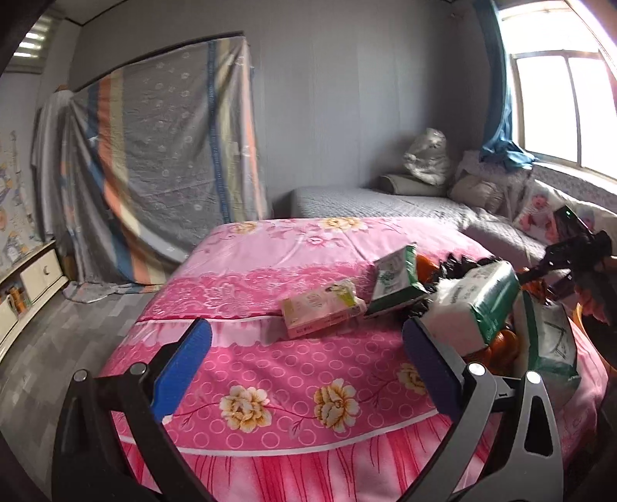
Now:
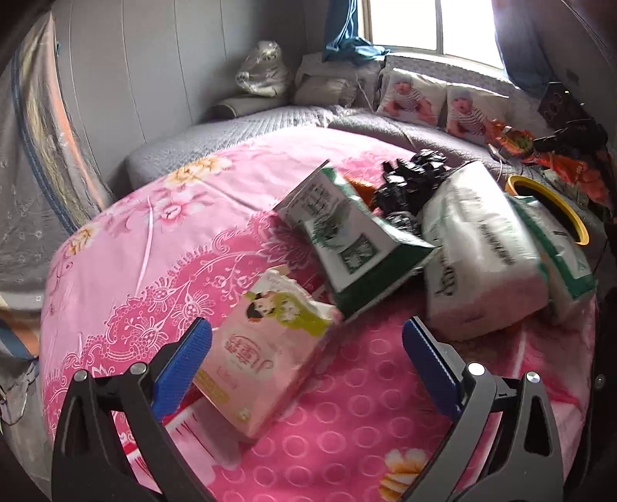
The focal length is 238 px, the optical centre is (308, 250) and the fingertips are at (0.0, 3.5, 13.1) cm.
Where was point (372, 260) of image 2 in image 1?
[394, 290]
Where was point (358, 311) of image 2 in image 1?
[376, 312]
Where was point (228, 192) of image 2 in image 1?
[355, 244]
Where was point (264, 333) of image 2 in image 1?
[326, 295]
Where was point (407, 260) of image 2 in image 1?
[410, 294]
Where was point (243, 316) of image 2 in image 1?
[323, 289]
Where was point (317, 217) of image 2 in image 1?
[390, 270]
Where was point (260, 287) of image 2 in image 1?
[338, 283]
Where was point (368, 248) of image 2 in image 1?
[398, 286]
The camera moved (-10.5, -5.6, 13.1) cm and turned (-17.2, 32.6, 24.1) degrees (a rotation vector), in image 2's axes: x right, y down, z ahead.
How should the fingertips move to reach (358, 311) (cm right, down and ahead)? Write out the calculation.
In image 1: (376, 312)
Lens distortion: small
Corrected for the turn = (376, 312) rotated by (17.2, -32.6, -24.1) degrees = (244, 236)
Shift in x = 244 - 358 = -114 px
Pixels from centre = 244 - 308 = -64 px
Depth = (focal length × move right - pixels from centre × move ahead) / shift = (238 × (-10.5) - (-64) × 13.1) / (-114) = (-2499 - (-838.4)) / (-114) = -1660.6 / (-114) = 14.6 cm
Right of the camera = (x - centre x) × depth / focal length = (358 - 308) × 14.6 / 238 = 3.1 cm
Down from the camera = (y - centre y) × depth / focal length = (311 - 250) × 14.6 / 238 = 3.7 cm
From the fingertips = (right, down, depth) - fingertips = (3.1, 3.7, 14.6) - (0.0, 3.5, 13.1) = (3.1, 0.2, 1.5) cm
Between the fingers? maybe
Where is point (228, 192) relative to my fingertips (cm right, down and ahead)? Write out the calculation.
In image 1: (355, 244)
Lens distortion: too large to triangulate
Depth by eye ≈ 32.4 cm
Right of the camera ≈ -11.6 cm
Down from the camera ≈ -8.5 cm
From the fingertips = (right, down, depth) - fingertips = (-11.6, -8.5, 32.4) - (0.0, 3.5, 13.1) = (-11.6, -12.0, 19.3) cm
Between the fingers? no
